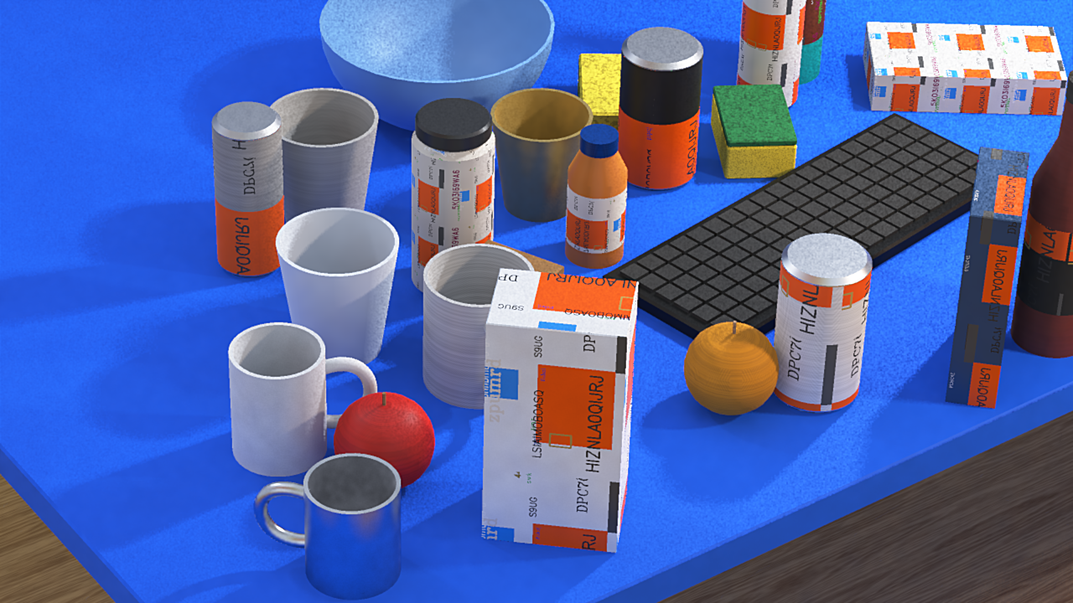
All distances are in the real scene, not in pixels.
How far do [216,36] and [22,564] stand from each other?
0.795 meters

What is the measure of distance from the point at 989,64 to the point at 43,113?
0.809 m

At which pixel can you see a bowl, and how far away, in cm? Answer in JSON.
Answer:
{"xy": [435, 50], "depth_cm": 260.3}

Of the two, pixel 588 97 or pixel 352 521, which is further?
pixel 588 97

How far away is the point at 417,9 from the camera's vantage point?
2603mm

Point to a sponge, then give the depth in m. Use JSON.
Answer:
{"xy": [753, 131], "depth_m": 2.468}

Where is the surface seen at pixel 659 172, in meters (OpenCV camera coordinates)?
(0.100, -0.105, 2.444)

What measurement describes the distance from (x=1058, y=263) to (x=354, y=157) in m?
0.550

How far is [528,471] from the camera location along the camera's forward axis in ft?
6.722

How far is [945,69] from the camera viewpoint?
2559 mm

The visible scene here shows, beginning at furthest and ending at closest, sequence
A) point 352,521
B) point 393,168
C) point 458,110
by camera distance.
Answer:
1. point 393,168
2. point 458,110
3. point 352,521

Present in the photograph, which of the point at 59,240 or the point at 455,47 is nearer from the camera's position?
the point at 59,240

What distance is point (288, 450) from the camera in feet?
6.980

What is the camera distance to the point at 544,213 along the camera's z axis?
241.0 centimetres

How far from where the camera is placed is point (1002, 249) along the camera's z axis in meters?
2.147

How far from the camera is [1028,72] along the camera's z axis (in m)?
2.559

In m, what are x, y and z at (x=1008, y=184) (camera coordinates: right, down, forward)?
(0.342, -0.085, 2.170)

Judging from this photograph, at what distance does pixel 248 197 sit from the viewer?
2294mm

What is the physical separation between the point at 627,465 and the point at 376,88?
0.489 meters
